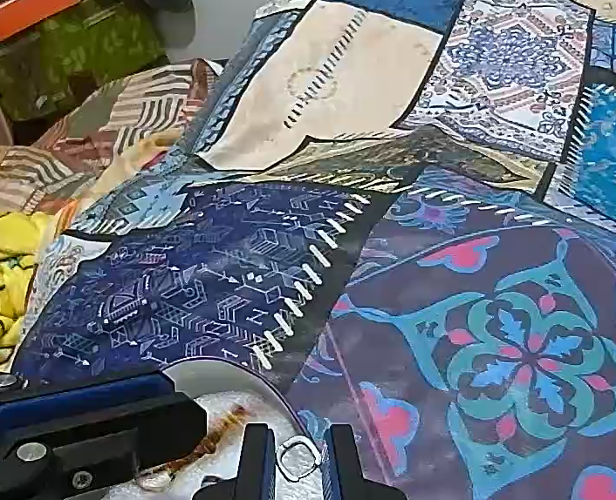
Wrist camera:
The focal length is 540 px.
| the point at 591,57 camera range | 520 mm |
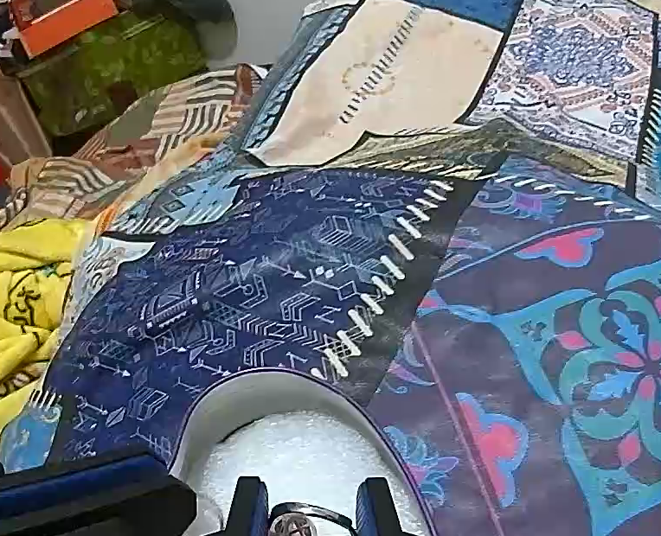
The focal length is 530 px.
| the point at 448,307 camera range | 206 mm |
